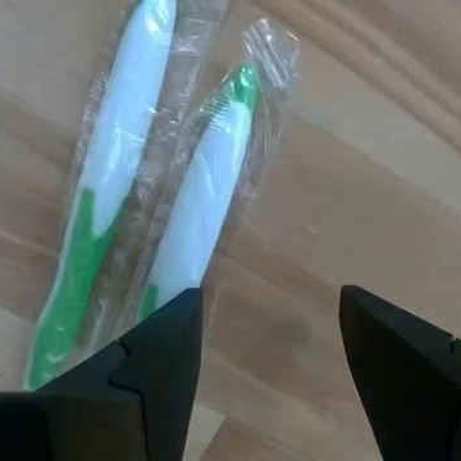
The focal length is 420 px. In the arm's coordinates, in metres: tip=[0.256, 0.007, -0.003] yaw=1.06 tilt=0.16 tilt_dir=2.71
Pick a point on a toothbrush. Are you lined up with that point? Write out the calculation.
Toothbrush: pixel (141, 63)
Spot straight below the gripper: (271, 289)
Gap right in the picture: about -0.034 m
Gap up in the picture: about 0.060 m
Picture right, in the arm's axes = (cos(yaw), sin(yaw)) = (cos(1.06), sin(1.06)) = (0.489, 0.872)
Picture up, in the arm's axes = (-sin(yaw), cos(yaw)) = (-0.872, 0.489)
Move = gap right * picture right + gap up * picture up = -0.034 * (0.489, 0.872) + 0.060 * (-0.872, 0.489) = (-0.069, 0.000) m
New position = tip + move = (0.256, 0.007) + (-0.069, 0.000) = (0.187, 0.007) m
Distance to move = sqrt((-0.069)^2 + 0.000^2) = 0.069 m
Lined up (within 0.02 m)? 0.069 >= 0.02, so no
